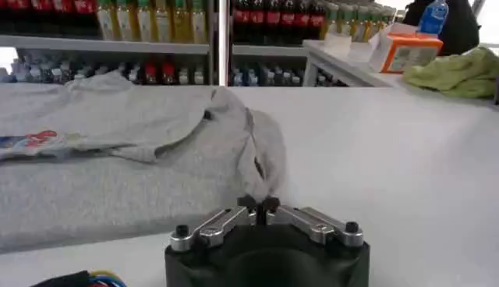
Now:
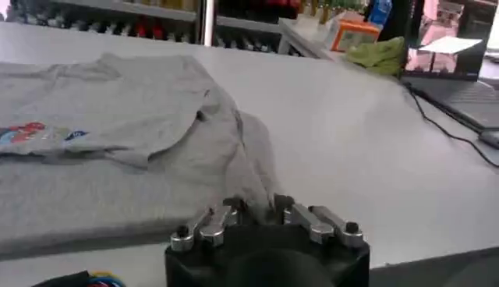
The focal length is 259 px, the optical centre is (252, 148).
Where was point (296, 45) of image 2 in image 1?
[330, 69]
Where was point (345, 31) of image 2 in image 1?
[398, 47]
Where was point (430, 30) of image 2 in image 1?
out of view
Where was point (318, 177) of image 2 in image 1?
out of view
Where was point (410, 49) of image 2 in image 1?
out of view
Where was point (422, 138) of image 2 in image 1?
out of view
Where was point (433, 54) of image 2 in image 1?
out of view
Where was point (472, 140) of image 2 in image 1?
out of view
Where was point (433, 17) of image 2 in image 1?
out of view
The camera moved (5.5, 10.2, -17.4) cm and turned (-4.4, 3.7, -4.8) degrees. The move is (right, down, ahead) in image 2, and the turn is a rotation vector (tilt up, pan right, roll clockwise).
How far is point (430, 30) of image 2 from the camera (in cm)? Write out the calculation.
Match in image 1: out of view, so can't triangulate
Estimated depth ~ 71.2 cm
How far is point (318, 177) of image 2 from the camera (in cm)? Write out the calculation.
Match in image 1: out of view, so can't triangulate
Estimated depth ~ 31.8 cm
